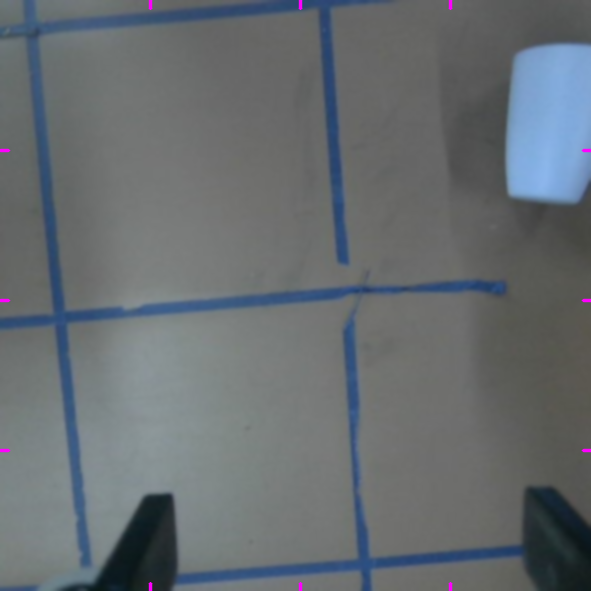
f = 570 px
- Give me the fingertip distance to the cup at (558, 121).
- 36.8 centimeters
